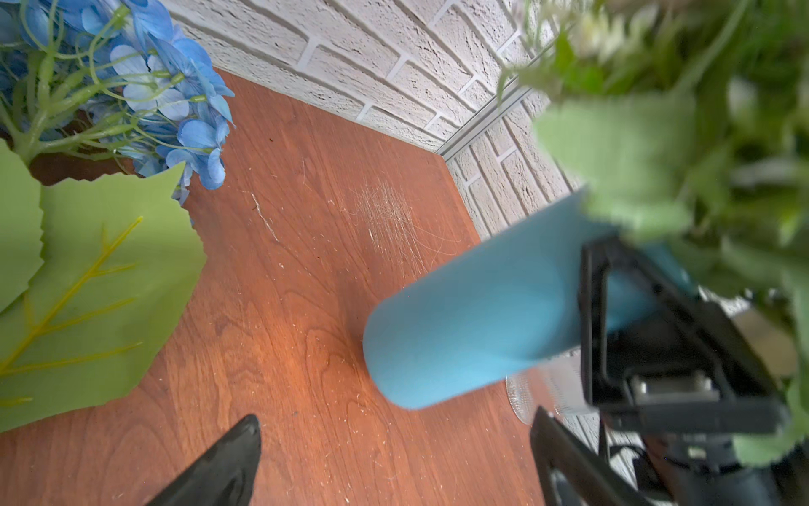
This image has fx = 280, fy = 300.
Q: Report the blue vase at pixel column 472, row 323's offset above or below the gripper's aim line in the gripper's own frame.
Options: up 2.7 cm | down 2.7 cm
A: down 2.7 cm
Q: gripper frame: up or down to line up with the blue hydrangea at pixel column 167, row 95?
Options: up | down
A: up
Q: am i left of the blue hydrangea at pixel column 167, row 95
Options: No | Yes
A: No
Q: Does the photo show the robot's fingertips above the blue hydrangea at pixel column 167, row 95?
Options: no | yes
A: no
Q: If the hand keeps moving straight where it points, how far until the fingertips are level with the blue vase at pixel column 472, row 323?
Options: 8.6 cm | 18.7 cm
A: 8.6 cm
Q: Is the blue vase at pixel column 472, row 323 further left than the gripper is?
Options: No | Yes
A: No
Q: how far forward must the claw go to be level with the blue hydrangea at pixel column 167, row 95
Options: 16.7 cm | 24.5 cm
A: 16.7 cm
